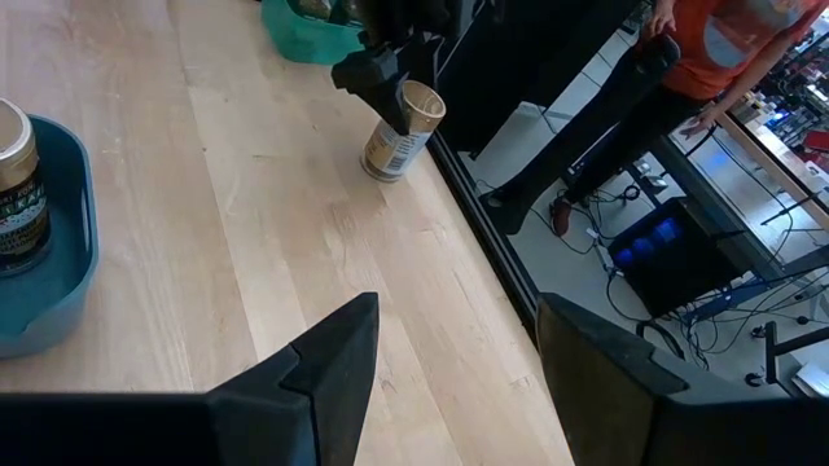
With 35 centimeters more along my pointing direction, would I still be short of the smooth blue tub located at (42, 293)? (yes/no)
no
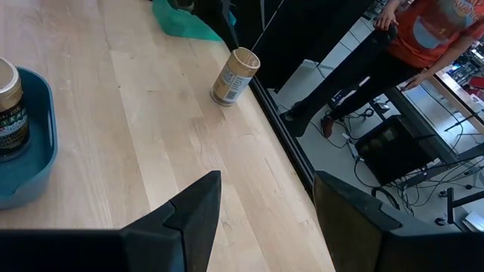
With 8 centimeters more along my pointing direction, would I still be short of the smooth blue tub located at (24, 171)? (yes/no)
yes
